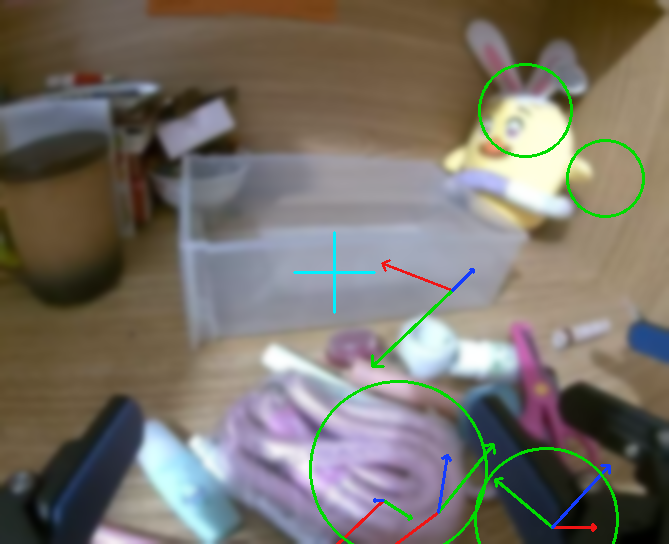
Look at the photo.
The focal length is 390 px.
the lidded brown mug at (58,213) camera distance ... 8.2in
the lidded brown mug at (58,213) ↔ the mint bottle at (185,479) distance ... 7.3in
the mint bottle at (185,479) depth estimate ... 5.9in
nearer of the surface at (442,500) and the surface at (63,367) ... the surface at (442,500)
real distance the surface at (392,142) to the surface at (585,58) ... 12.1in
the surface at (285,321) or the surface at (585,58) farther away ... the surface at (585,58)
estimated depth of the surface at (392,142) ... 19.5in
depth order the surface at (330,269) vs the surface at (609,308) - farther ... the surface at (609,308)
